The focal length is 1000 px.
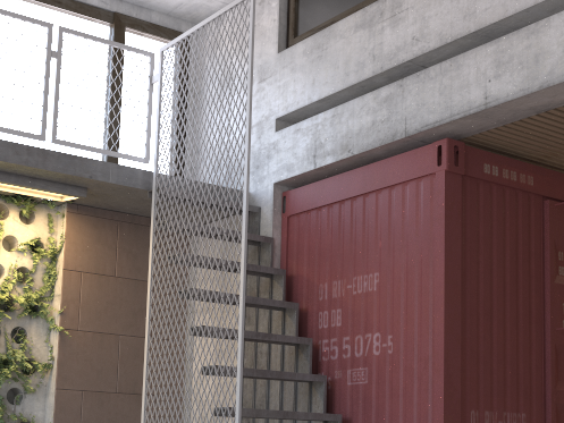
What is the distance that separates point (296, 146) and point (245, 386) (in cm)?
201

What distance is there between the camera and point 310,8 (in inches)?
335

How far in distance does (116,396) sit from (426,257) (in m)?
3.13

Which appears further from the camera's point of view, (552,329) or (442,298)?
(552,329)

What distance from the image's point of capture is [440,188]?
6827 millimetres

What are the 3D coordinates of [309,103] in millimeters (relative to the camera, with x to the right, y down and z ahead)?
(218, -854, 8100)

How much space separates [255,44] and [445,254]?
3124mm

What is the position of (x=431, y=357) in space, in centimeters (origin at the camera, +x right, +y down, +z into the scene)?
(101, 99, 664)

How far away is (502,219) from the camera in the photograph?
713 cm

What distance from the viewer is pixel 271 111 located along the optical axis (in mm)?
8537

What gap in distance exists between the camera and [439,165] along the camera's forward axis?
24.0 feet

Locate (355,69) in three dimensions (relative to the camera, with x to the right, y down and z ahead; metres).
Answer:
(0.56, -1.06, 7.67)

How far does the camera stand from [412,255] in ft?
22.9

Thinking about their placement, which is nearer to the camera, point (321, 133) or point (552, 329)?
point (552, 329)

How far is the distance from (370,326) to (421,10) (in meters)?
2.26

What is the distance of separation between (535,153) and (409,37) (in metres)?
1.25

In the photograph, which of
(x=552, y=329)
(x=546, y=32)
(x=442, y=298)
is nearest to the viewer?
(x=546, y=32)

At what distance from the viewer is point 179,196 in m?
7.55

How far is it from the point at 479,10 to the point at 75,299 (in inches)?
158

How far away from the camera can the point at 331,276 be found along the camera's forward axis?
7.67 m

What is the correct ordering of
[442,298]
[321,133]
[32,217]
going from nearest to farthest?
[442,298]
[321,133]
[32,217]

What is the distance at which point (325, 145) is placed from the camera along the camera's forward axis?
7.83 metres
